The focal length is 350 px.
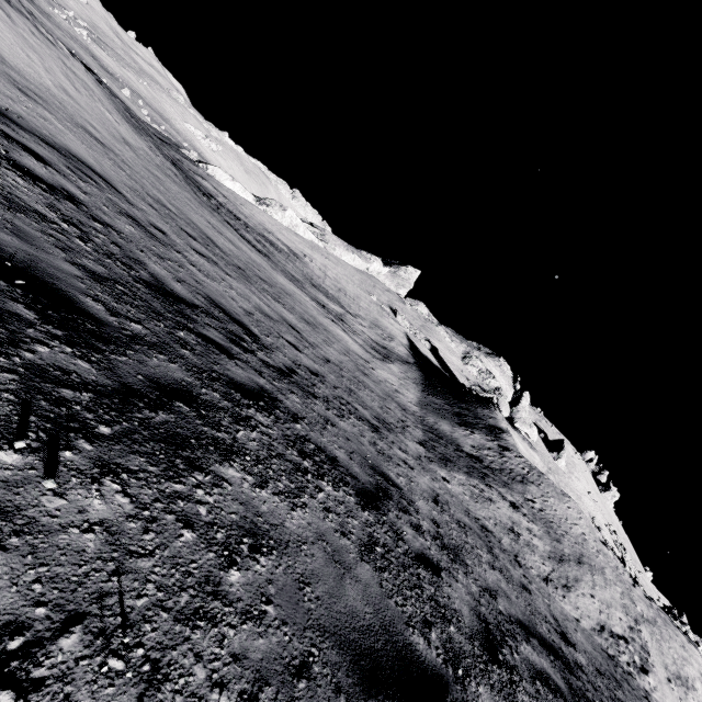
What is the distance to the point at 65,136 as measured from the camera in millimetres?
7164

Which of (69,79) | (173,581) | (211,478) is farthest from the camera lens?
(69,79)

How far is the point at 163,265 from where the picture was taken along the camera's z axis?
19.5 ft

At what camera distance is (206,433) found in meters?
2.86

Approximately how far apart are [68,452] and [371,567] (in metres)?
2.74

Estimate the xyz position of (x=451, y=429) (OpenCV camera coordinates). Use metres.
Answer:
(4.97, 3.88, 17.38)

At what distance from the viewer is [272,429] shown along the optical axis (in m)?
4.02

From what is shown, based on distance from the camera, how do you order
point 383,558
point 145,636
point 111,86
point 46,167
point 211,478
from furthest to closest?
1. point 111,86
2. point 46,167
3. point 383,558
4. point 211,478
5. point 145,636

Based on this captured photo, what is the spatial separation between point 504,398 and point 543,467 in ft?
29.2

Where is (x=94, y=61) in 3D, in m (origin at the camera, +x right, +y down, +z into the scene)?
(-55.14, -62.22, 75.56)

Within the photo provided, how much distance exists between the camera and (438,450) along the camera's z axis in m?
13.2

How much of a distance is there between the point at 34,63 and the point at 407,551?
14.2 m

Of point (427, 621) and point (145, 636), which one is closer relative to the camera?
point (145, 636)

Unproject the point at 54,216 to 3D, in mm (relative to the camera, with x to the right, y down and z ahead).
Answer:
(-3596, -1628, 4254)

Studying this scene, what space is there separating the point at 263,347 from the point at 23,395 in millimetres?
5062

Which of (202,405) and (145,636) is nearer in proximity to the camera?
(145,636)

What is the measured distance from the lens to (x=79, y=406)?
206 cm

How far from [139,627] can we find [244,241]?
16.5 meters

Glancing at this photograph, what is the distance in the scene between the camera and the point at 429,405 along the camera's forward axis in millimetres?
19422

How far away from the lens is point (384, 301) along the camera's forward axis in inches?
1617

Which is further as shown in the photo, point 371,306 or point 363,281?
point 363,281

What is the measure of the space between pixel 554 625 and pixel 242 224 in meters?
22.5

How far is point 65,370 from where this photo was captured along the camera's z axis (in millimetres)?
2223
